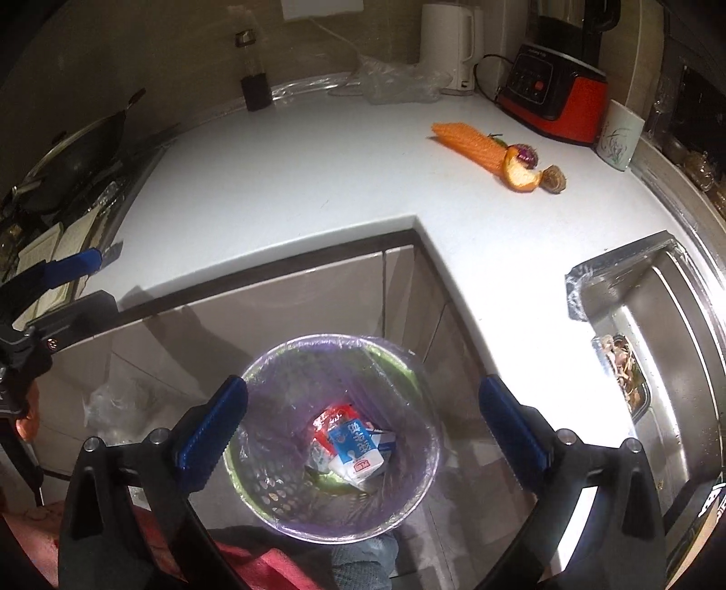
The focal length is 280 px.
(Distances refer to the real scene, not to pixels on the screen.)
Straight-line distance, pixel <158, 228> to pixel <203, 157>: 192 millimeters.
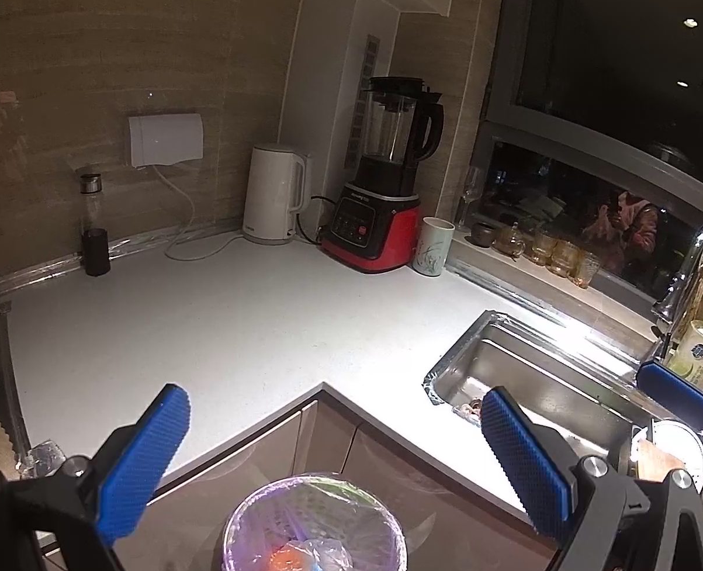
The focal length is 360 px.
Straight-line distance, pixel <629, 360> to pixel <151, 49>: 1353 millimeters.
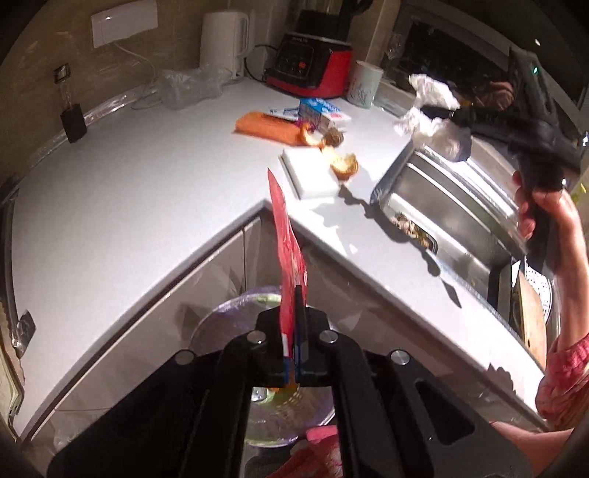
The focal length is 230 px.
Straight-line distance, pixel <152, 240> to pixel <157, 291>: 62 millimeters.
